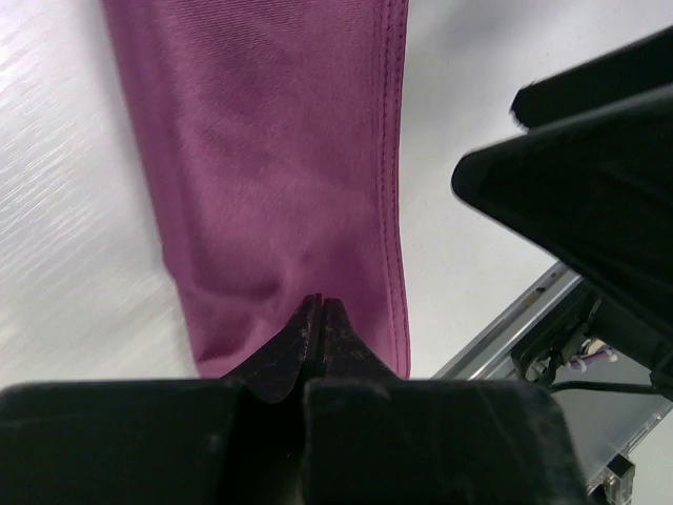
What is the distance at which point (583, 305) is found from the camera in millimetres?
346

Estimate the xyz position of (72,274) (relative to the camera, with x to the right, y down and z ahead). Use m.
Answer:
(-0.094, 0.005, 0.143)

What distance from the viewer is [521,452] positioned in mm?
30

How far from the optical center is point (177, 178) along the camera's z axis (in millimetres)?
140

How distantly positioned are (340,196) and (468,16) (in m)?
0.097

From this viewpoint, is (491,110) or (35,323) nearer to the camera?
(35,323)

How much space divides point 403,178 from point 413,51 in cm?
5.5

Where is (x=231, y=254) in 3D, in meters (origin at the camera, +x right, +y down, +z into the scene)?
(-0.042, -0.002, 0.159)

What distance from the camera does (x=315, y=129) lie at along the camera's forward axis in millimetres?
159

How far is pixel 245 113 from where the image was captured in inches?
5.71

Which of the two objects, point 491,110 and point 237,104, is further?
point 491,110

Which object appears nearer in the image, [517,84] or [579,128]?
[579,128]

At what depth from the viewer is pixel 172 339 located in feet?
0.572

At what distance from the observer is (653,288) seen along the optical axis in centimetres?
8.9

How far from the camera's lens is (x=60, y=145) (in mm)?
125

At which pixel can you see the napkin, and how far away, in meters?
(285, 158), 0.159 meters

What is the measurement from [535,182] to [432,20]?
11.2cm

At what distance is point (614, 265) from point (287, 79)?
0.386ft
